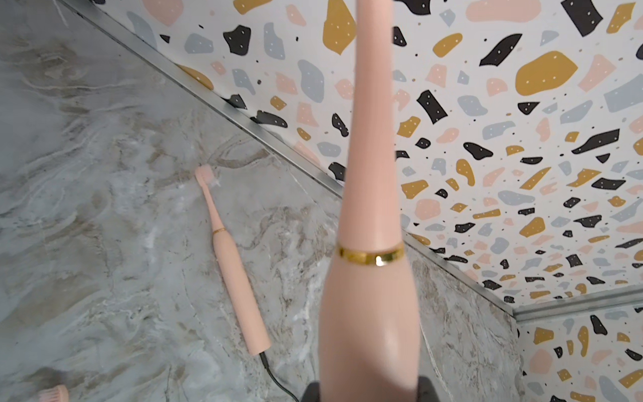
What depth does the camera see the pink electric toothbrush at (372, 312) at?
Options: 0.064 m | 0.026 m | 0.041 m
0.064 m
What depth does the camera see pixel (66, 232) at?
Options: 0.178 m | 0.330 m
0.330 m
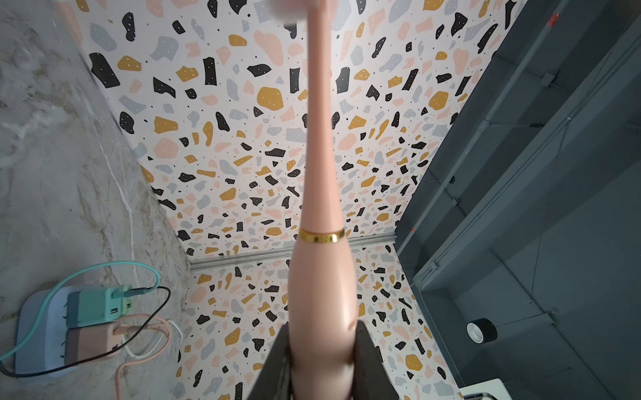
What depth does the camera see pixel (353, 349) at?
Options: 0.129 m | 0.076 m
0.076 m
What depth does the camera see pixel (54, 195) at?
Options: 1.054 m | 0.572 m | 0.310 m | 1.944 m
0.310 m
